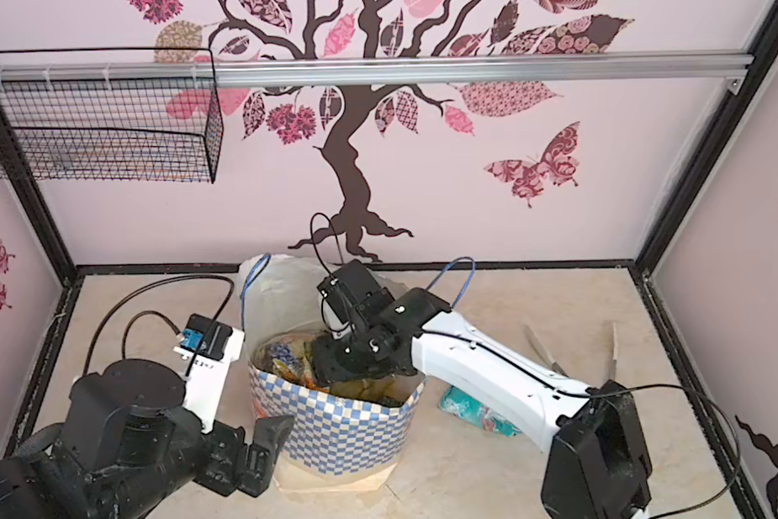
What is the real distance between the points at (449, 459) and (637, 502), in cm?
40.3
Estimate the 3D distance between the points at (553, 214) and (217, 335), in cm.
90.4
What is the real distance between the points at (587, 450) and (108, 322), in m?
0.40
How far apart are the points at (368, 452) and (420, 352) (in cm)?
23.8
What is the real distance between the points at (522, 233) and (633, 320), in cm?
26.6
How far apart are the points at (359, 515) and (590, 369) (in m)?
0.48
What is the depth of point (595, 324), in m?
1.15
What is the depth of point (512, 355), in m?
0.60
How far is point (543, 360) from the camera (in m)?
1.08
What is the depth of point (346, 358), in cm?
79.5
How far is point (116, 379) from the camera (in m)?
0.41
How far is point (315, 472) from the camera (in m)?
0.88
